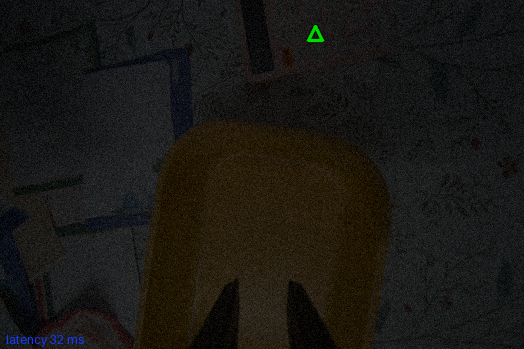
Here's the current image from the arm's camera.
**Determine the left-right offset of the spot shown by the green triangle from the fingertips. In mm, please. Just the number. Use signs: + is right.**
+43

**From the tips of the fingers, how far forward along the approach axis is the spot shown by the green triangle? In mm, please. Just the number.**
163

